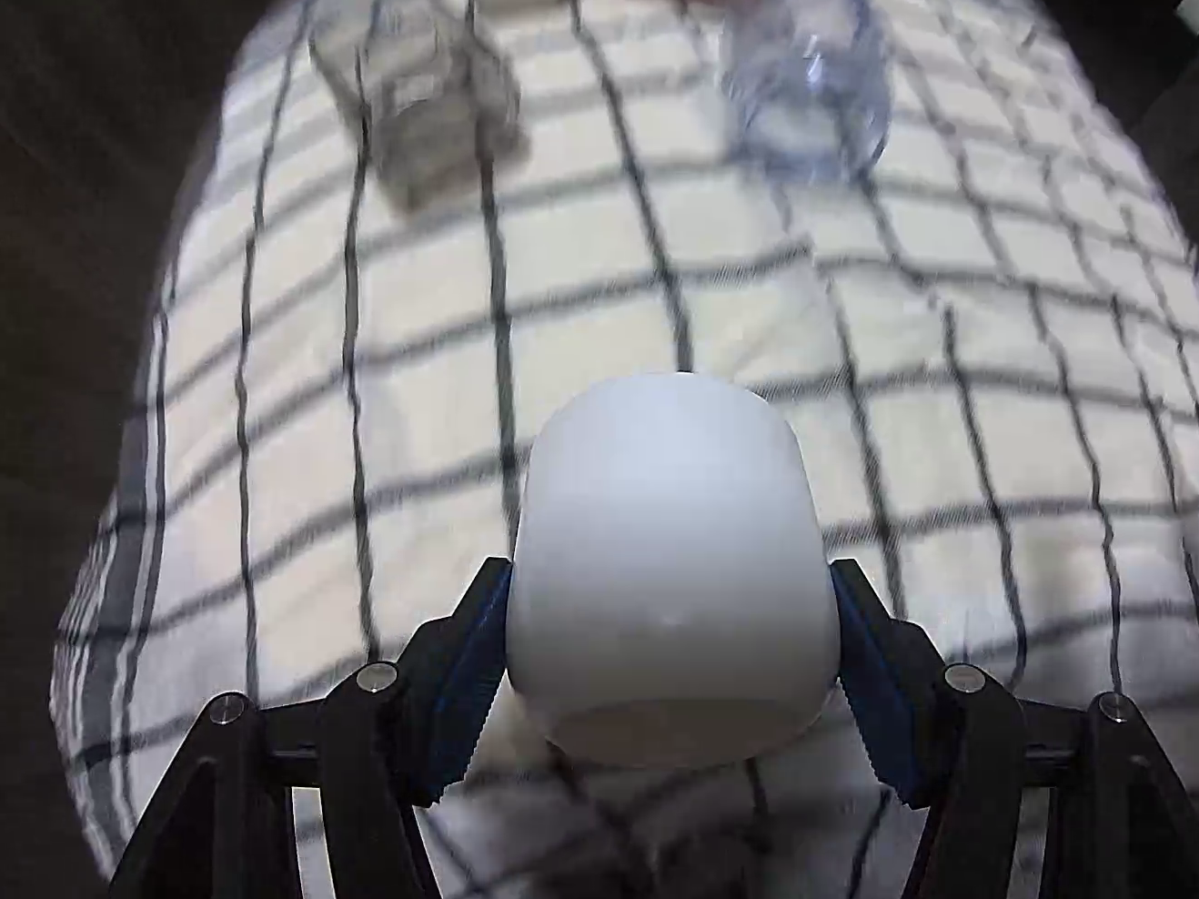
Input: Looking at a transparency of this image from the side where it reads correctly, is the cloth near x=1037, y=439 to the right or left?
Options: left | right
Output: right
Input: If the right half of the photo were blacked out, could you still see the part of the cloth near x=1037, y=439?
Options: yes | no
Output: no
